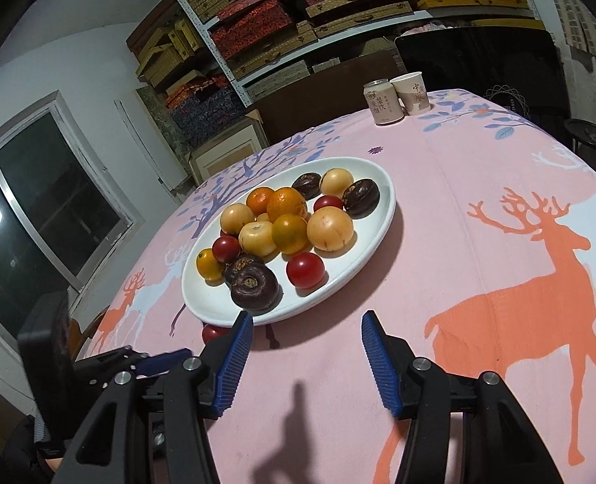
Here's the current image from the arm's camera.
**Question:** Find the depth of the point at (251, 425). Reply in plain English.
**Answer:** Estimated at 0.139 m.

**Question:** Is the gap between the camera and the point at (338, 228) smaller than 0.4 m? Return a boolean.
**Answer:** true

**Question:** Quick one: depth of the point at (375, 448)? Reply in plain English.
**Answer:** Estimated at 0.096 m.

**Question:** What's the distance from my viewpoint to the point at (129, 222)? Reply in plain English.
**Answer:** Close to 1.327 m.

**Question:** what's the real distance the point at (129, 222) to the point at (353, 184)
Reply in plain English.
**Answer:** roughly 1.571 m

